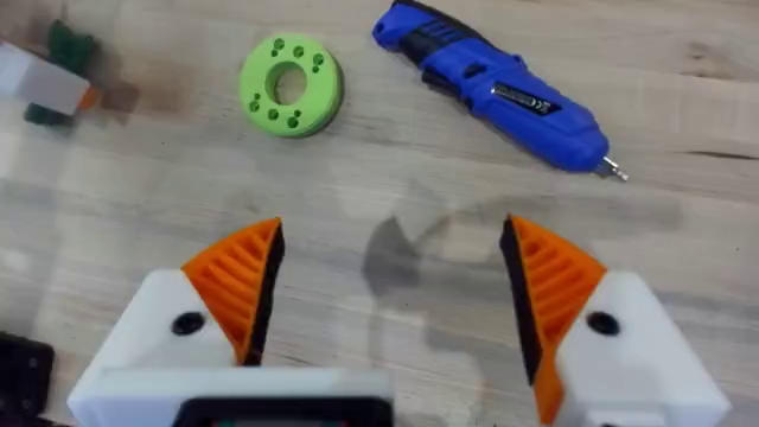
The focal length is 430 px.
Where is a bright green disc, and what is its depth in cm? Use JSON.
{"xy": [288, 51], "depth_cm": 37.1}
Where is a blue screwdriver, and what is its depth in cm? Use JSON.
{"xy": [483, 75], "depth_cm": 32.4}
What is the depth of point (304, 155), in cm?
38.9
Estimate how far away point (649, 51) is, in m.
0.346
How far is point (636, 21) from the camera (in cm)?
34.8
